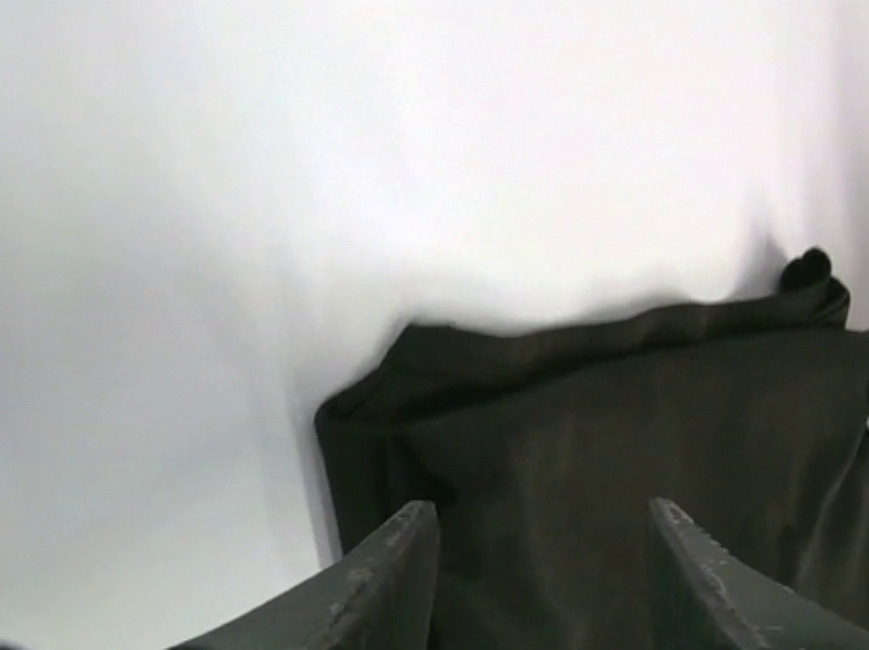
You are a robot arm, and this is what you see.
### Are the gripper fingertips closer than 4 inches to the black cloth at (x=725, y=408)? Write 1 for yes and 0 for no.
0

